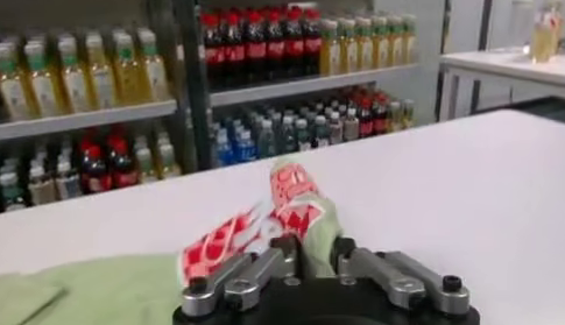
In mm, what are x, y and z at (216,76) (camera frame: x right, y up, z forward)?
(-210, 274, 1216)

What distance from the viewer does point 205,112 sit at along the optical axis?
112.2 centimetres

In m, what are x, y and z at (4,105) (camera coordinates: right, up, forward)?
(-0.734, 0.151, 1.013)

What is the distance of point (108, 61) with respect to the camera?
1105 millimetres

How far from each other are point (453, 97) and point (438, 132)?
0.85 m

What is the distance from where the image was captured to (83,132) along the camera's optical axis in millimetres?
1274

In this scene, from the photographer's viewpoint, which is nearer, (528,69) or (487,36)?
(528,69)

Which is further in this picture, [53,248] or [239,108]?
[239,108]

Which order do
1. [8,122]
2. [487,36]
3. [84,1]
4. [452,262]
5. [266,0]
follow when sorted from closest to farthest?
[452,262] → [8,122] → [84,1] → [266,0] → [487,36]

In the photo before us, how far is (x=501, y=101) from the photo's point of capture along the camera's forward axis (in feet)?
8.80

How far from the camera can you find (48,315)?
0.30 m

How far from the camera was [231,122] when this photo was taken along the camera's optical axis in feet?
4.68

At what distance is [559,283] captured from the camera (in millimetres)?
324

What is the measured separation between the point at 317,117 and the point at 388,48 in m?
0.39

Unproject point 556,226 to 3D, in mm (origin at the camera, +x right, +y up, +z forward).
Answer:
(289, -68, 400)

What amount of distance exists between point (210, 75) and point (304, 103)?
51.3cm

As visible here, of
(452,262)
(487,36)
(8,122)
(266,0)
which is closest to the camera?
(452,262)

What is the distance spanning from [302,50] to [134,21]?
0.59 metres

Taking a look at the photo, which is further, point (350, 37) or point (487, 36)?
point (487, 36)

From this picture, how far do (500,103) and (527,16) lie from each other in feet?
5.17

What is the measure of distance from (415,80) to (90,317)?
1.53 metres

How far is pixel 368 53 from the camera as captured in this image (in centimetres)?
141.9

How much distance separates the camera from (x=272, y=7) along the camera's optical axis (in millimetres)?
1441
